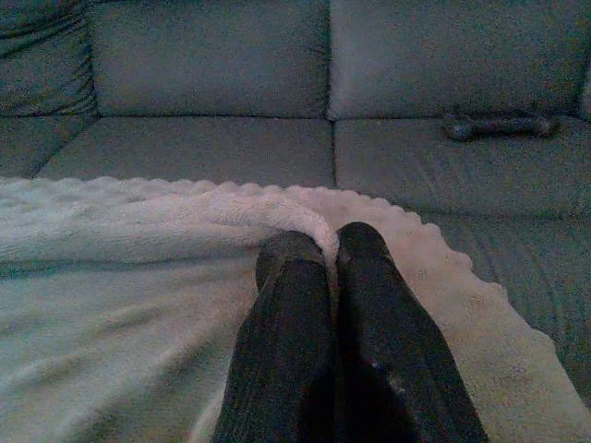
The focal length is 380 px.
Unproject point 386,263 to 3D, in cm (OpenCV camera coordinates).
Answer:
(1.9, 0.9, 7.9)

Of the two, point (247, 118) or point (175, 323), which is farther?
point (247, 118)

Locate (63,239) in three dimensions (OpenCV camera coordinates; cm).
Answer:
(-6.6, 0.6, 10.4)

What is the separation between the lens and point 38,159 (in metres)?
0.739

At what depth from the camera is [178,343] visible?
86 millimetres

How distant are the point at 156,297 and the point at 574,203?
2.151ft

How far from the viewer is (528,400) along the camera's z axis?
80 millimetres

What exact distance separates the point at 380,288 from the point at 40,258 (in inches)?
3.71

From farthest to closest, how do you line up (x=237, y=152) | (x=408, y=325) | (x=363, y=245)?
(x=237, y=152) > (x=363, y=245) > (x=408, y=325)

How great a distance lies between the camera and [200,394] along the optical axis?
0.079m

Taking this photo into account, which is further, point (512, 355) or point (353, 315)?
point (512, 355)

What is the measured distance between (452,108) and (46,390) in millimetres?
854

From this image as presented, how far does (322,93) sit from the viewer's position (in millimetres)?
829

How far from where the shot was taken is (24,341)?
8.7 centimetres

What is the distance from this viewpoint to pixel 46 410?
7.3 cm

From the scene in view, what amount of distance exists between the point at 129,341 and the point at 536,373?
3.70 inches

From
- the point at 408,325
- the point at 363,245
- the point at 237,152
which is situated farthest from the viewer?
the point at 237,152

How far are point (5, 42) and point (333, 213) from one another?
3.309ft

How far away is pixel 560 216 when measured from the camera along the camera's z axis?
1.817ft

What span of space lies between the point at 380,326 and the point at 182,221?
0.069 m

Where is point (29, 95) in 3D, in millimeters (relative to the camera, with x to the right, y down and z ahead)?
(-610, -281, 845)

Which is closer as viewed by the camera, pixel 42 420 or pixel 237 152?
pixel 42 420

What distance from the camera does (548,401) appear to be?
8.0 centimetres
